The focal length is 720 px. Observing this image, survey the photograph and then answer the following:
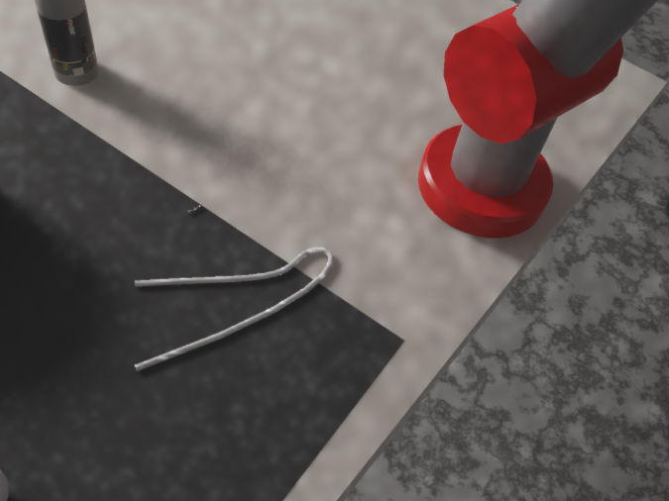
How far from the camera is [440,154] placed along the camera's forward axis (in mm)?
785

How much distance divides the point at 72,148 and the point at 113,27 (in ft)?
0.69

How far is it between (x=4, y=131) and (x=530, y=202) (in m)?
0.57

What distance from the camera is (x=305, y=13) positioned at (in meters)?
0.96

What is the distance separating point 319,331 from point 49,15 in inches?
17.38

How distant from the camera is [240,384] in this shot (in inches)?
25.33

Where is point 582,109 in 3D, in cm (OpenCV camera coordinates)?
(31.1, -17.7, 90.6)

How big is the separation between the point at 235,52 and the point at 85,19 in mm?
187

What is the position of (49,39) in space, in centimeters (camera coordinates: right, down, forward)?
(-31.3, -23.2, 78.9)

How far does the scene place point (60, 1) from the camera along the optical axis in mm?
750

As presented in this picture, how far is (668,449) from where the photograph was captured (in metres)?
1.64

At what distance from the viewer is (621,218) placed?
6.659 feet

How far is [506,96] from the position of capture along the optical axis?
24.66 inches

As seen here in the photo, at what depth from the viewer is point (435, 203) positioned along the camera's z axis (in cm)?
76.6
